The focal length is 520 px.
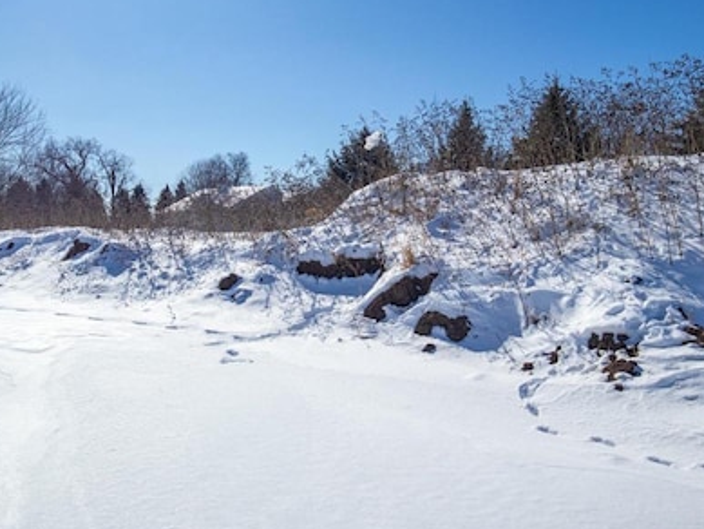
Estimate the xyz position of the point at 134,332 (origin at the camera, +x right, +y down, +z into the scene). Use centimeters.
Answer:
(-250, 77, 590)

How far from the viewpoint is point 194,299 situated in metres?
7.53

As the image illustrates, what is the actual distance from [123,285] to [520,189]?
6.77 meters

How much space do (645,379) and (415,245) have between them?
3.47 m

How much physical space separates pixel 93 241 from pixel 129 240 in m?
0.74

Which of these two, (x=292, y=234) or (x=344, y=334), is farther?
(x=292, y=234)

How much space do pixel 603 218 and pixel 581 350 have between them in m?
2.51

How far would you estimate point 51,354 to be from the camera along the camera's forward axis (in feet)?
15.7

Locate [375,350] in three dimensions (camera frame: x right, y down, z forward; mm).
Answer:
(220, 828, 5108)

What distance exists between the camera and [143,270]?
30.7 ft

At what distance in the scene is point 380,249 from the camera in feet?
23.5

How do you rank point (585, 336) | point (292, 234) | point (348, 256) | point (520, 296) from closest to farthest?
point (585, 336)
point (520, 296)
point (348, 256)
point (292, 234)

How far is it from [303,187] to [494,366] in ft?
22.4

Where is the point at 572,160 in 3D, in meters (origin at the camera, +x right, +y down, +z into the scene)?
(3.43, -1.64, 8.07)

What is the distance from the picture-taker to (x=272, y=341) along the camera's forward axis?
5543 millimetres

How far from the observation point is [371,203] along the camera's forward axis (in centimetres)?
858

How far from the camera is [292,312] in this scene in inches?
256

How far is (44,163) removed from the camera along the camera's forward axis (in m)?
38.8

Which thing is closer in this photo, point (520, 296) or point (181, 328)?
point (520, 296)

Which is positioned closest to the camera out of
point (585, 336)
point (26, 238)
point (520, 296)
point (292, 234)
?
point (585, 336)

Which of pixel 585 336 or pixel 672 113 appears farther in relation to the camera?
pixel 672 113

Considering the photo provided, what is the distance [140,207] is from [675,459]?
525 inches

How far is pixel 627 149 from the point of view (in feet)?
24.0
